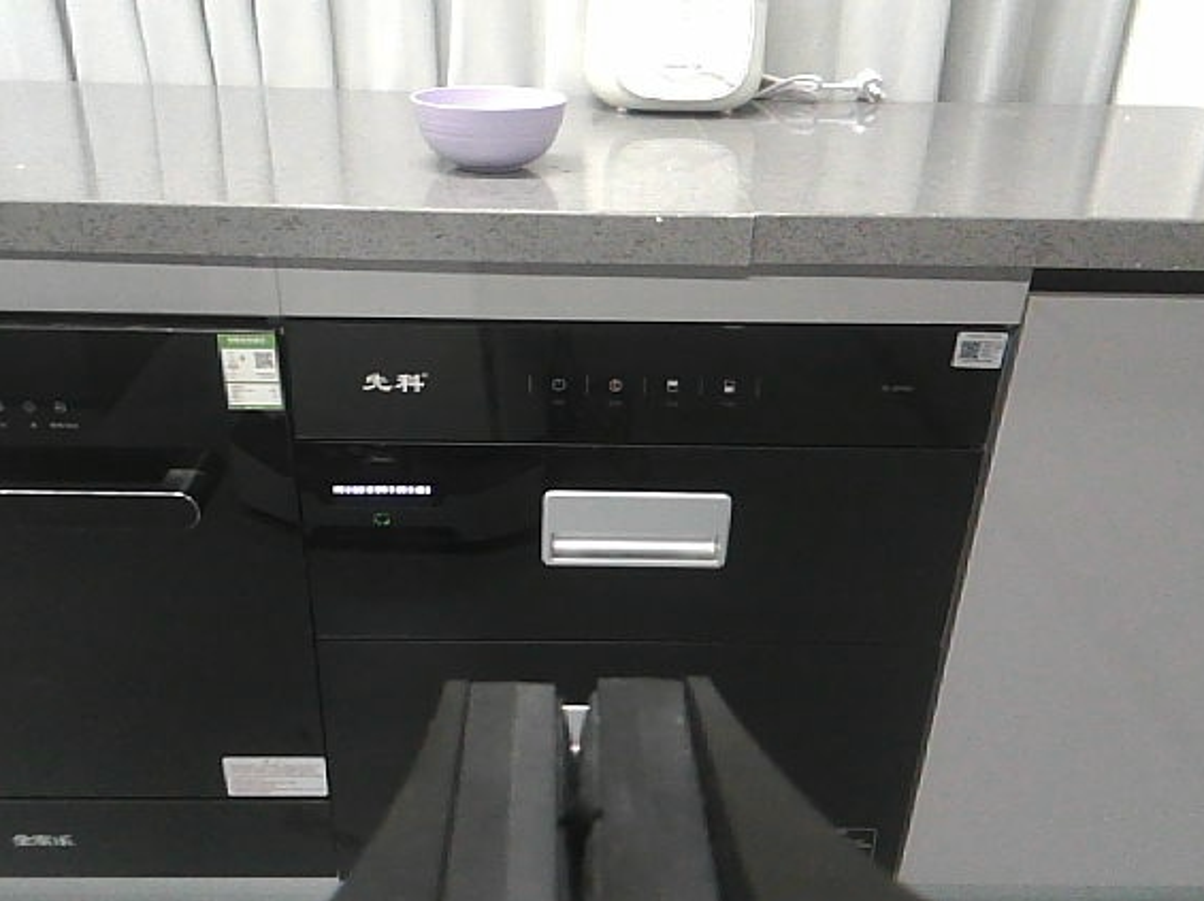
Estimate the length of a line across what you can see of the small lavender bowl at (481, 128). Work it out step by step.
Actual size ≈ 11.3 cm
Endpoints: (420, 128), (557, 128)
Size in the image = 557 − 420 = 137 px
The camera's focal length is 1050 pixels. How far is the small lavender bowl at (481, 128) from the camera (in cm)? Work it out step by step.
Distance = focal length × actual size / size in the image = 1050 × 11.3 / 137 = 86.6 cm
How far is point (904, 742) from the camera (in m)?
1.042
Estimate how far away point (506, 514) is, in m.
0.914
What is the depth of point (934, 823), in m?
1.096
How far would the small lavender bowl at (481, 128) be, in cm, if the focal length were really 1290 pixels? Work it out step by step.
Distance = focal length × actual size / size in the image = 1290 × 11.3 / 137 = 106.4 cm
